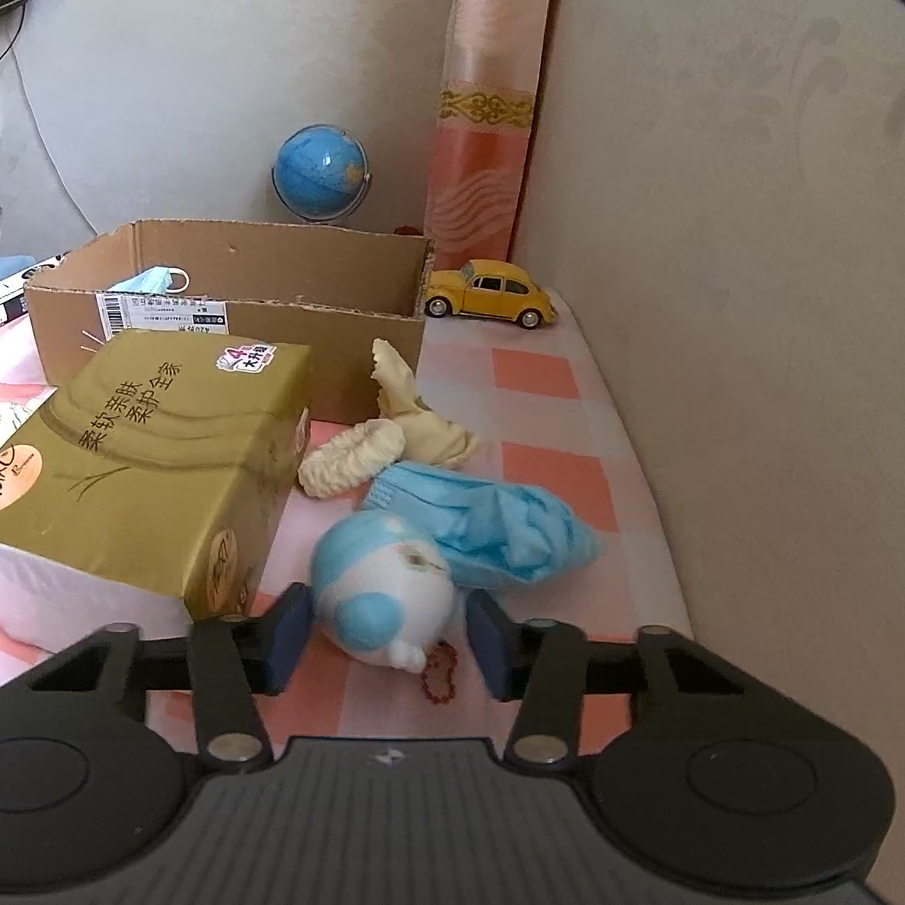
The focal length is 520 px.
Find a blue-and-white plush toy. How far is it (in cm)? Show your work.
Pixel: (381, 589)
Opposite edges: (313, 554), (446, 623)
Span in the image = √((446 − 313)² + (623 − 554)²) = 150 px
Real span ≈ 4.5 cm
Distance = focal length × real span / span in the image = 520 × 4.5 / 150 = 15.6 cm
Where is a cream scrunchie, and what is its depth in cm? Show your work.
Pixel: (358, 454)
Opposite edges: (301, 484), (403, 431)
Span in the image = √((403 − 301)² + (484 − 431)²) = 115 px
Real span ≈ 4.9 cm
Distance = focal length × real span / span in the image = 520 × 4.9 / 115 = 22.2 cm
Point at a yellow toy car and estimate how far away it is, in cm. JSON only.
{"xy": [486, 287], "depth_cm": 37.8}
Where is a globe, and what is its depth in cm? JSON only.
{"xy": [320, 174], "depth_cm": 90.6}
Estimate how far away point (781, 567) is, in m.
0.143
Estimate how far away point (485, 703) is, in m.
0.158
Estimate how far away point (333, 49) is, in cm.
87.1
